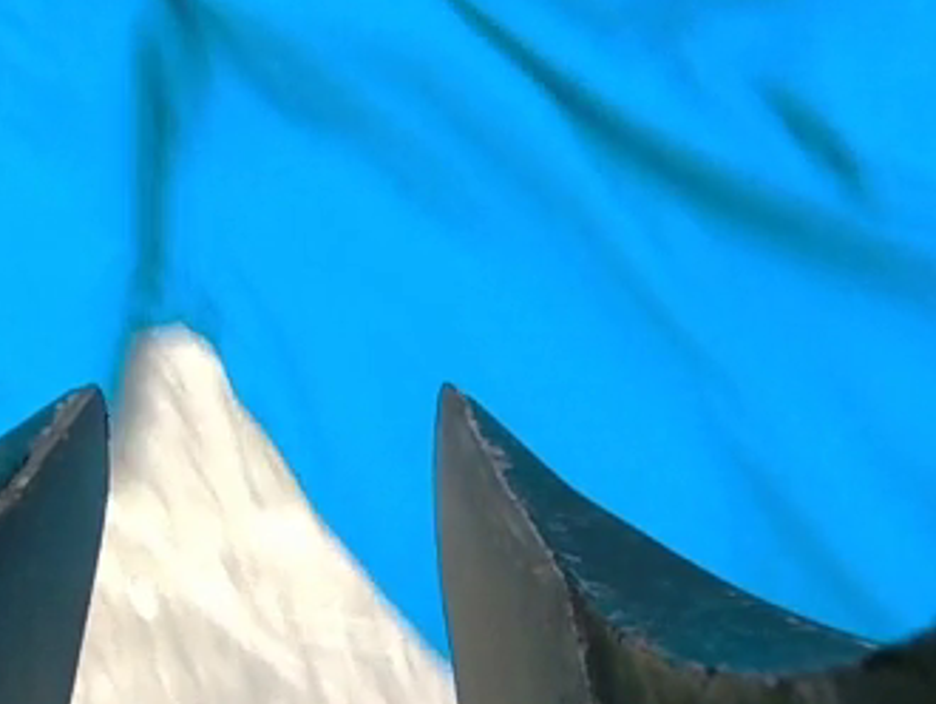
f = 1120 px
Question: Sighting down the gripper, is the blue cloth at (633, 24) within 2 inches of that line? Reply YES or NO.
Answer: NO

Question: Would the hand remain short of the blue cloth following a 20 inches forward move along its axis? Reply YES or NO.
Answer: NO

